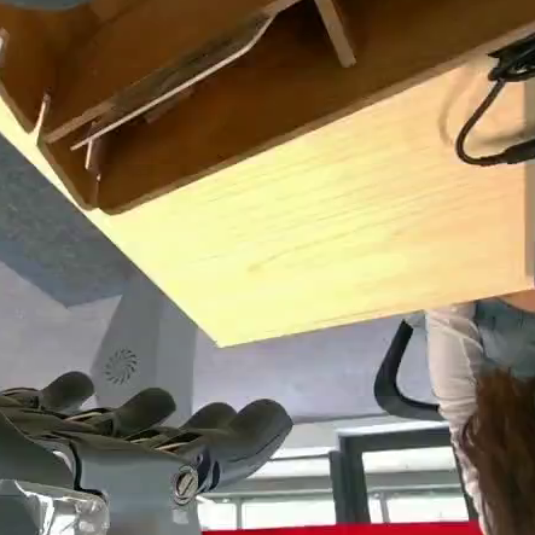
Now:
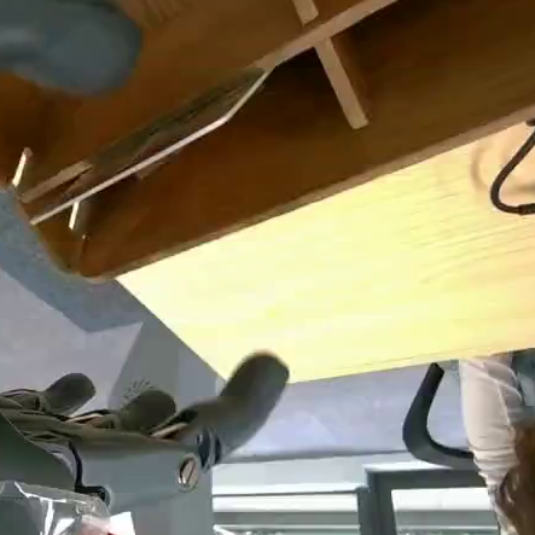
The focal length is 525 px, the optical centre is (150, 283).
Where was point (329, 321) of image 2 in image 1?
[308, 275]
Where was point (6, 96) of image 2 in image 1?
[28, 42]
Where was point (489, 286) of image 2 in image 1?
[454, 237]
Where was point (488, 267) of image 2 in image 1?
[453, 219]
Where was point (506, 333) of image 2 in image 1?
[468, 283]
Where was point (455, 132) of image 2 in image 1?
[428, 66]
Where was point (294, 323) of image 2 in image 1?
[275, 277]
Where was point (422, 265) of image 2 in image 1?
[393, 217]
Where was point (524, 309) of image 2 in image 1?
[485, 259]
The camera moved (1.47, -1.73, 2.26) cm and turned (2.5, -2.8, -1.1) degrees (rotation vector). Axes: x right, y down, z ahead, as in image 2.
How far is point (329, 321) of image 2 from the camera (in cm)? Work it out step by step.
Match in image 1: (308, 275)
Lens distortion: small
Without the rotation = (308, 275) rotated by (-2.5, 2.8, 1.1) degrees = (336, 301)
Parallax in y = 301 − 321 = -20 px
Pixels from centre = 301 − 283 = 18 px
Depth = (focal length × move down − pixels from centre × move ahead) ÷ parallax = (525 × (-1.73) − 18 × 2.26) ÷ (-20) = (-908.25 − 40.68) ÷ (-20) = -948.93 ÷ (-20) = 47.4 cm
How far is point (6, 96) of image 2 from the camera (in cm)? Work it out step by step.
Match in image 1: (28, 42)
Lens distortion: small
Without the rotation = (28, 42) rotated by (-2.5, 2.8, 1.1) degrees = (61, 69)
Parallax in x = 61 − 6 = 55 px
Pixels from centre = 61 − 150 = -89 px
Depth = (focal length × move right − pixels from centre × move ahead) ÷ parallax = (525 × 1.47 − (-89) × 2.26) ÷ 55 = (771.75 − (-201.14)) ÷ 55 = 972.89 ÷ 55 = 17.7 cm
